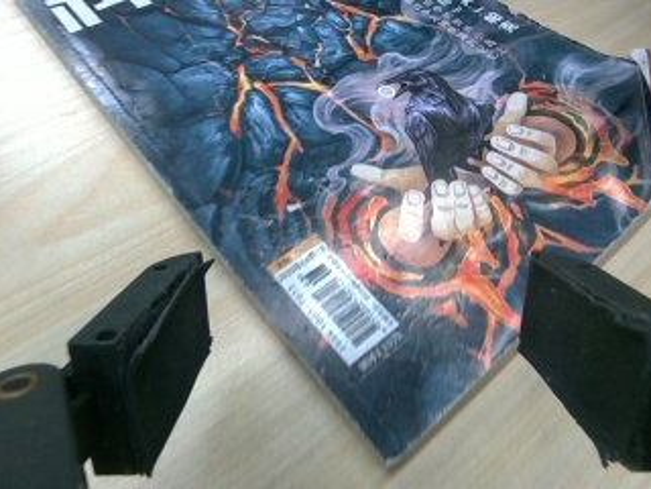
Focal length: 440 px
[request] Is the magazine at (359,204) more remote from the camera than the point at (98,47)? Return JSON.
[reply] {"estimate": false}
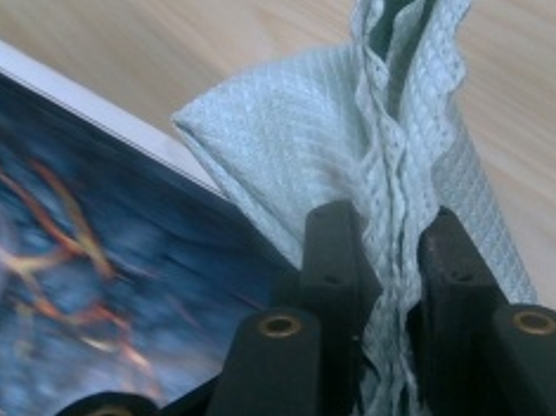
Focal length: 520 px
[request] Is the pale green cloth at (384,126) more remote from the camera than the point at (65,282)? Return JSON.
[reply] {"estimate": false}
